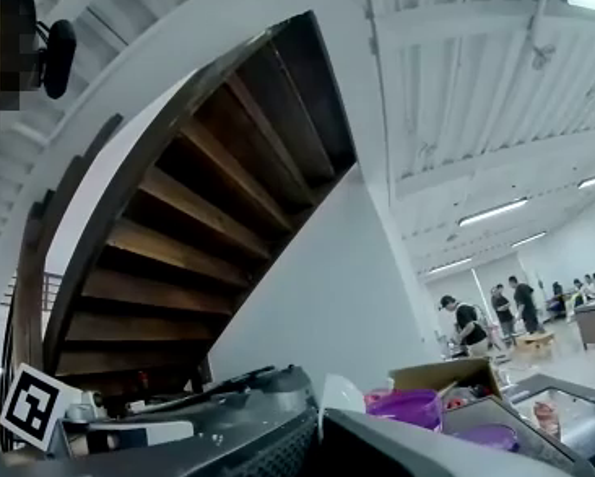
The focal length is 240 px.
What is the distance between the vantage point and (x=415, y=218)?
11.166ft

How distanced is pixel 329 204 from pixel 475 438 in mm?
1820

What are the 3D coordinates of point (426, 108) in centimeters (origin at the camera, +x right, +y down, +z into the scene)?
(97.7, -106.0, 172.2)

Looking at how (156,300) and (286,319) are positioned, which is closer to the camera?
(156,300)

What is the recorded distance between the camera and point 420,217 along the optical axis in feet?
11.114

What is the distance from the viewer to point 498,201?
3129 millimetres

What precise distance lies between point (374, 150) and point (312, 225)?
29.31 inches

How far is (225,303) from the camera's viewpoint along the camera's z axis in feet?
6.241

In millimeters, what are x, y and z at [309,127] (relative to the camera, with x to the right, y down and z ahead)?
(68, -687, 1500)

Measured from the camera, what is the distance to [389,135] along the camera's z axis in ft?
5.394

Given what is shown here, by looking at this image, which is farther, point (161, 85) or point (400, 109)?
point (400, 109)

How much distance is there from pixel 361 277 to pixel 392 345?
0.549 metres

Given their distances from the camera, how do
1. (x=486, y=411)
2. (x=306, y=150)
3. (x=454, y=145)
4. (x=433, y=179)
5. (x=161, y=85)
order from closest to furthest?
(x=486, y=411) → (x=161, y=85) → (x=306, y=150) → (x=454, y=145) → (x=433, y=179)

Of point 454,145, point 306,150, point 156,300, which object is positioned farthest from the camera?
point 454,145

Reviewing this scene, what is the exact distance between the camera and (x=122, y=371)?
1.296 metres

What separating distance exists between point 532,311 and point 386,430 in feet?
18.810

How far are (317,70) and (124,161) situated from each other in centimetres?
109.0

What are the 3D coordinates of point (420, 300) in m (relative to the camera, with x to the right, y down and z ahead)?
(1.132, 0.542, 2.030)

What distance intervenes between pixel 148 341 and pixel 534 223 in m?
5.900

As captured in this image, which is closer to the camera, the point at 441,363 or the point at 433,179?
the point at 441,363

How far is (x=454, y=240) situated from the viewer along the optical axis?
3703 mm

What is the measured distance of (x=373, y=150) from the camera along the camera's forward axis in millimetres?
1761

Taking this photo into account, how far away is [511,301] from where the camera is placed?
3.710 metres
